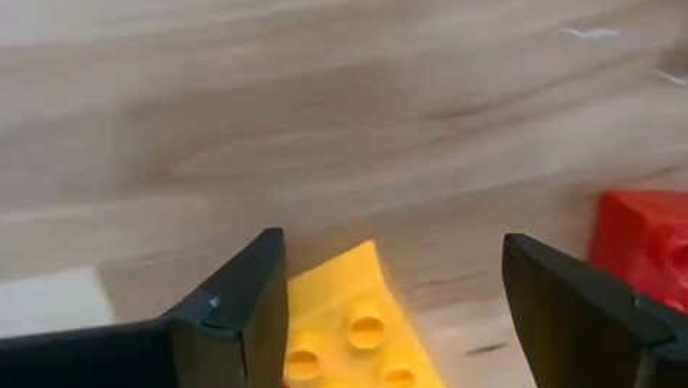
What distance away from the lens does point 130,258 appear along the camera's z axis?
0.402ft

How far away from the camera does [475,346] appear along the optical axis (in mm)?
142

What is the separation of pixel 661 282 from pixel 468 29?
8.0 centimetres

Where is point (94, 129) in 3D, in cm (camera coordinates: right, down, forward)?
(-5.6, -1.5, 11.0)

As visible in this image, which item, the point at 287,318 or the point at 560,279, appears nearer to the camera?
the point at 560,279

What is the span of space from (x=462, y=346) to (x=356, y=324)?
0.050 metres

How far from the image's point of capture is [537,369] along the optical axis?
0.089m

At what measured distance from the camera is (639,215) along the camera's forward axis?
11.3cm

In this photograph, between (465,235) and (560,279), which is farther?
(465,235)

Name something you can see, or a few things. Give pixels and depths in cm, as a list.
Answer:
- red block [678,254]: 11.1 cm
- yellow block [369,359]: 11.0 cm

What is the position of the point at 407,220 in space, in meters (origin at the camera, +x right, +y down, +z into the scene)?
(0.017, 0.007, 0.125)

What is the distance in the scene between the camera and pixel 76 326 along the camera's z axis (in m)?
0.129

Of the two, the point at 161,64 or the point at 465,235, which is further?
the point at 465,235

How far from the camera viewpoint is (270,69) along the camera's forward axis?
10.8cm

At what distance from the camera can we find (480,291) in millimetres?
135

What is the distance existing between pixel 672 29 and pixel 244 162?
113 mm

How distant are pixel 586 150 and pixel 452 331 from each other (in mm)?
64

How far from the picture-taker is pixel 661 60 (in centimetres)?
11.4
